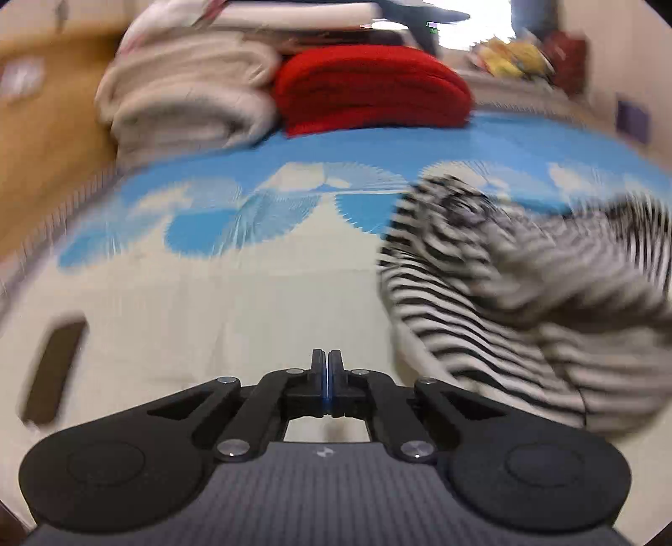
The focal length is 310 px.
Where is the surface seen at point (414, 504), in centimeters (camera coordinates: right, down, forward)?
(1.5, 3.9, 4.3)

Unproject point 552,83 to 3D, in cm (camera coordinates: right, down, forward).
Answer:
(120.2, -106.8, 109.3)

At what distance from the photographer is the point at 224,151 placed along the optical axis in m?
0.796

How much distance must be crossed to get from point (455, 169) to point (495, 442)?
2.024ft

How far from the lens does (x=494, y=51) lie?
1.119 m

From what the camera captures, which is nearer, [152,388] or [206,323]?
[152,388]

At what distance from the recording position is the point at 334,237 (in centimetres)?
40.6

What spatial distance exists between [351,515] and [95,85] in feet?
4.070

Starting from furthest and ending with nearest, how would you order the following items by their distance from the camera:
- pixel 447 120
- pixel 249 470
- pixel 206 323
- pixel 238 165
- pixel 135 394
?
pixel 447 120 > pixel 238 165 > pixel 206 323 > pixel 135 394 > pixel 249 470

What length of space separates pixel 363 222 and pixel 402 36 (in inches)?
30.33

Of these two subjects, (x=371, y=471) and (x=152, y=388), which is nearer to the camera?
(x=371, y=471)

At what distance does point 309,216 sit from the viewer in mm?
453

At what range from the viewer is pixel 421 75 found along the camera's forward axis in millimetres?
691

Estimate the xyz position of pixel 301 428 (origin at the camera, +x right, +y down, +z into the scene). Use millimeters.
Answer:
(-19, 105, 208)

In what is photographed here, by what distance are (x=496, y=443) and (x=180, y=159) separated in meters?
0.979

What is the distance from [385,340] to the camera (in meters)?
0.275

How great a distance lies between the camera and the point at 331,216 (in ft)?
1.469

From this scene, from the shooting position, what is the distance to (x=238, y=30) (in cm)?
68.2

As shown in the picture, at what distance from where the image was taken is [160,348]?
286 mm

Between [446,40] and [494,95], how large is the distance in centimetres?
98.8

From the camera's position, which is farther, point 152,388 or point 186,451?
point 152,388

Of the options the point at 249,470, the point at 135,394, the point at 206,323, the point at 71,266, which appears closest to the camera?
the point at 249,470

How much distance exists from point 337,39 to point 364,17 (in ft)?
0.364
